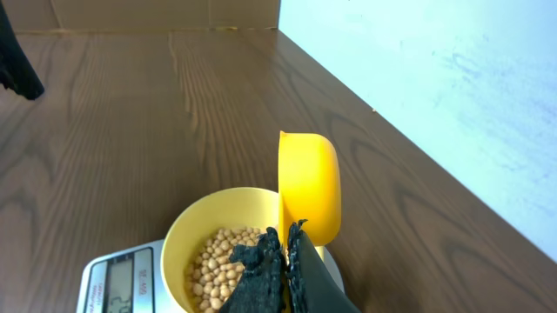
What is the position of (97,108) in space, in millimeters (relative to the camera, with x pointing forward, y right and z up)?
(478, -305, 80)

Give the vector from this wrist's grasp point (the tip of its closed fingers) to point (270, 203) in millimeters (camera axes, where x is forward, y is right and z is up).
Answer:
(160, -5, -8)

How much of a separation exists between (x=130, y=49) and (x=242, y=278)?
0.75 metres

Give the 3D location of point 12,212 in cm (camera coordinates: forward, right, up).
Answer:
(31.0, -29.2, -6.4)

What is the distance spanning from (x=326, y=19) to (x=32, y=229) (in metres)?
0.66

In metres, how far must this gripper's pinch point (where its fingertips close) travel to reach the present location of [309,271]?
0.03

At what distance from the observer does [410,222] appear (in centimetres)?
34.9

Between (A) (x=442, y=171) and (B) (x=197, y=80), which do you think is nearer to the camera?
(A) (x=442, y=171)

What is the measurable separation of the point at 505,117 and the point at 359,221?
0.22 m

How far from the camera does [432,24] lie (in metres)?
0.41

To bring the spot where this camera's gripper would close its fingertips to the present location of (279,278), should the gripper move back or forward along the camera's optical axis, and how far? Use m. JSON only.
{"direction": "back", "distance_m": 0.026}

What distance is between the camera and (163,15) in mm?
772

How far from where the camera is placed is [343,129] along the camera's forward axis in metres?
0.49

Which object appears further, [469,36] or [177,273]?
[469,36]

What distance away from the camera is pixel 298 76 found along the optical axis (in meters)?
0.65

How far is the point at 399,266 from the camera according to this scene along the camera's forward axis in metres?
0.30

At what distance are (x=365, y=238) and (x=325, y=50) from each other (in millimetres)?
501

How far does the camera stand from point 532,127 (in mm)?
321

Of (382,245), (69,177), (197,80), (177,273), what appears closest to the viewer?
(177,273)

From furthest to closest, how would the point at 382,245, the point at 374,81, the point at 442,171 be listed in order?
the point at 374,81, the point at 442,171, the point at 382,245

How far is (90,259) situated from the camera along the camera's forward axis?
27.7 centimetres

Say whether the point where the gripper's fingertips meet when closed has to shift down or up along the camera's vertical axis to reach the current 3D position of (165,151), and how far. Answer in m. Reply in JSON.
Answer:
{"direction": "up", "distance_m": 0.040}

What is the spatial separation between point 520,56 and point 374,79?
242mm

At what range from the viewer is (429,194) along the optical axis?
38.9 centimetres

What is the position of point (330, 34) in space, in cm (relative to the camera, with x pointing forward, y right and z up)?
(65.3, 12.6, 28.0)

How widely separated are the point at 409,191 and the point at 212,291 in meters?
0.30
